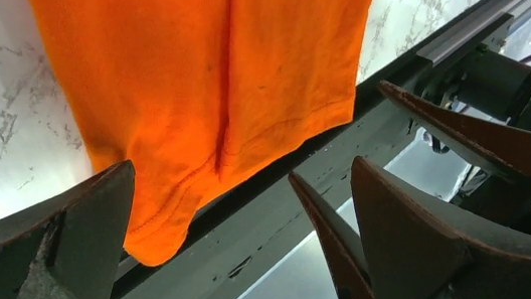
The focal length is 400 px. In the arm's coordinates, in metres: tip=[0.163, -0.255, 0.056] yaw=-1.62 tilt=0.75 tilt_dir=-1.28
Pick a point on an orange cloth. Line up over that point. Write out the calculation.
Orange cloth: pixel (200, 2)
Spot straight below the gripper: (175, 116)
Gap right in the image ≈ 0.017 m
Gap up in the image ≈ 0.049 m
Image right, in the arm's axes = (cos(yaw), sin(yaw)) = (cos(-1.62), sin(-1.62)) = (-0.049, -0.999)
Image up, in the arm's axes = (-sin(yaw), cos(yaw)) = (0.999, -0.049)
Move = gap right × image right + gap up × image up = 0.017 × (-0.049, -0.999) + 0.049 × (0.999, -0.049) = (0.048, -0.019) m
Goal = tip + move = (0.163, -0.255) + (0.048, -0.019) = (0.211, -0.274) m
Length of the move = √(0.048² + (-0.019)²) = 0.052 m
Lined up before moving (within 0.02 m)? 0.052 ≥ 0.02, so no
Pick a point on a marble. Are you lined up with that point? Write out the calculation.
Marble: pixel (1, 148)
Spot straight below the gripper: (175, 116)
Gap right in the image ≈ -0.066 m
Gap up in the image ≈ 0.016 m (measured in the arm's xy plane; from this camera angle, the point appears below the landing spot)
Image right, in the arm's axes = (cos(yaw), sin(yaw)) = (cos(-1.62), sin(-1.62)) = (-0.049, -0.999)
Image up, in the arm's axes = (-sin(yaw), cos(yaw)) = (0.999, -0.049)
Move = gap right × image right + gap up × image up = -0.066 × (-0.049, -0.999) + 0.016 × (0.999, -0.049) = (0.019, 0.065) m
Goal = tip + move = (0.163, -0.255) + (0.019, 0.065) = (0.182, -0.190) m
Length of the move = √(0.019² + 0.065²) = 0.068 m
Lined up (within 0.02 m)? 0.068 ≥ 0.02, so no
